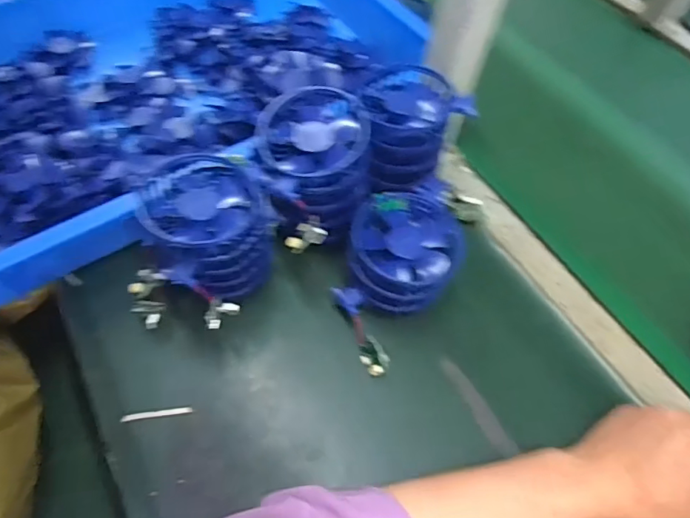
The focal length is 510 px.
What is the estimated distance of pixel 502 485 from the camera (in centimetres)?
39.3

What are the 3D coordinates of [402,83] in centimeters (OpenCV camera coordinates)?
(5.4, -16.9, 48.4)

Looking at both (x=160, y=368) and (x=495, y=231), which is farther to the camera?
(x=495, y=231)

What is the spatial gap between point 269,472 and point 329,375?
3.50 inches

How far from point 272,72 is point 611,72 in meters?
0.465

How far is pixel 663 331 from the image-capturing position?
50.3cm

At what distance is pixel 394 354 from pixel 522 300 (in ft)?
0.420

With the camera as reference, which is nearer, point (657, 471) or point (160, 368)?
point (657, 471)

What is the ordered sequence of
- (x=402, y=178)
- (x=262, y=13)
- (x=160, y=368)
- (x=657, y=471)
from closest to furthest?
(x=657, y=471)
(x=160, y=368)
(x=402, y=178)
(x=262, y=13)

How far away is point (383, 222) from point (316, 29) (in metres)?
0.333

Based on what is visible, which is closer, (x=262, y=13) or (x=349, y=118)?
(x=349, y=118)

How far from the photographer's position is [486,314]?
19.06 inches

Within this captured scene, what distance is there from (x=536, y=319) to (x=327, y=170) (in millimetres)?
228

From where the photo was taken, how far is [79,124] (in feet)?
1.740

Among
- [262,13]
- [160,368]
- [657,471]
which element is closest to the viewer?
[657,471]

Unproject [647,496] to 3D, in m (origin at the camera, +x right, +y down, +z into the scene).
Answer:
(0.200, 0.157, 0.380)

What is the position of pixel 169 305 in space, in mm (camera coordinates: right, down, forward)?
(-159, 41, 451)

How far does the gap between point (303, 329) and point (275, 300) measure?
0.041m

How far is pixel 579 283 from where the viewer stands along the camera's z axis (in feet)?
1.677

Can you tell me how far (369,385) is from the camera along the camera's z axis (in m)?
0.442

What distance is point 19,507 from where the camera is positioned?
34.35 inches

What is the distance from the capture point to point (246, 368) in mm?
447

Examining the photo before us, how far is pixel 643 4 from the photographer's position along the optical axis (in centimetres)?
74.0
